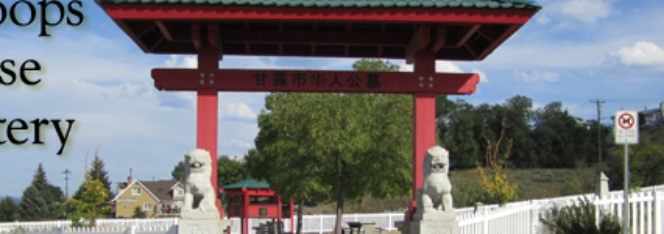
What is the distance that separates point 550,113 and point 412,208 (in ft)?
235

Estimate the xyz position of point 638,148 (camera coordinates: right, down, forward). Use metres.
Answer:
(19.20, 2.01, 38.80)

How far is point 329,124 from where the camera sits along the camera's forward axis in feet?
65.7

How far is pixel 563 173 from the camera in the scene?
187 ft

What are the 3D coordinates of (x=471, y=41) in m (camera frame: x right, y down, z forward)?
(2.40, -1.30, 10.67)

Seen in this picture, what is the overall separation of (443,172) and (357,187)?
13389mm

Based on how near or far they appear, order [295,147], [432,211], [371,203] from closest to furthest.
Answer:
[432,211], [295,147], [371,203]

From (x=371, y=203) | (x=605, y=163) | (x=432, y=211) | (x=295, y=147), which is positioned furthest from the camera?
(x=605, y=163)

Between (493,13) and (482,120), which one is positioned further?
(482,120)

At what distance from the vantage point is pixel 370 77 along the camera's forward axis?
9.41 m

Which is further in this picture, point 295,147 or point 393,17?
point 295,147

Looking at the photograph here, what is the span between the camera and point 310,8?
854 centimetres

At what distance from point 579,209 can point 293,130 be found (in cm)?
1104

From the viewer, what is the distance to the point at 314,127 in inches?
781

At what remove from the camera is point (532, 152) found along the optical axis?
6529 centimetres

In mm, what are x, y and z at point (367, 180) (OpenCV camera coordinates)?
(1207, 2180, 21143)

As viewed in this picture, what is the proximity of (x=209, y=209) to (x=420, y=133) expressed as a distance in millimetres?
3308

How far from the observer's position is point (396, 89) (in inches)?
369

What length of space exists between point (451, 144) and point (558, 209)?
4901 centimetres

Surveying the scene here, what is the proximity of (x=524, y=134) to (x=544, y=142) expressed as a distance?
2.34 meters

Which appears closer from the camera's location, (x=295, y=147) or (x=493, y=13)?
(x=493, y=13)

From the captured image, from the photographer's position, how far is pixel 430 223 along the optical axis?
8.16 meters

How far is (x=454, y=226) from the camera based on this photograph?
8.16 meters
